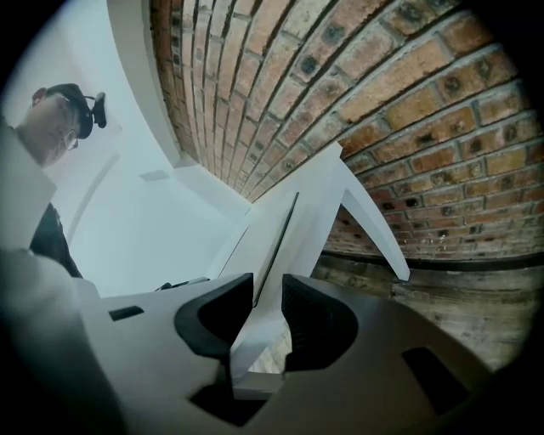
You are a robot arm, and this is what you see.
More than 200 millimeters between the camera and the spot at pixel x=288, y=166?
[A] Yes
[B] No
A
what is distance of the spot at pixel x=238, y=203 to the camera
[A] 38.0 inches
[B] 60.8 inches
A
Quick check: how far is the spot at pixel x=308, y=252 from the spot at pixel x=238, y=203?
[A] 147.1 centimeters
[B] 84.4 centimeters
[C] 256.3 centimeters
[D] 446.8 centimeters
B
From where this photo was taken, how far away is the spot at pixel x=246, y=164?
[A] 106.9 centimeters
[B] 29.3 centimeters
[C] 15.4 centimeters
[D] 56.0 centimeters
D
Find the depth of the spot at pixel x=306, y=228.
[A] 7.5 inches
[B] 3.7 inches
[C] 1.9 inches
A
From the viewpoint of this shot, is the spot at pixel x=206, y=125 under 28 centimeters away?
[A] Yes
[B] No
B
